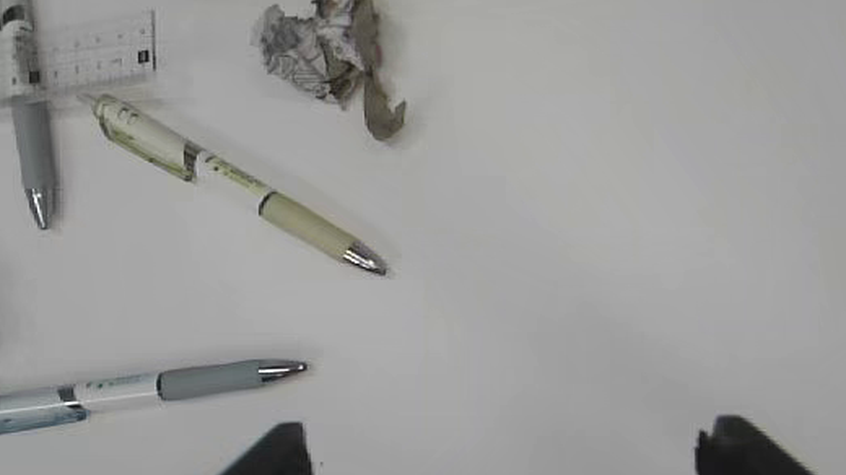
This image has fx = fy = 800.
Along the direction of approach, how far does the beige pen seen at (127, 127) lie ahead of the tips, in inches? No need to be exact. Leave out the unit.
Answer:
9
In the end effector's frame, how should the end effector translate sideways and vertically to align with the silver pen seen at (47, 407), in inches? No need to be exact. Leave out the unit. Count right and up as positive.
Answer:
-7, -4
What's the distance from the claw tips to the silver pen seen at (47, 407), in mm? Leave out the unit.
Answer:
258
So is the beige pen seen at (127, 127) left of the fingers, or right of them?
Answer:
left
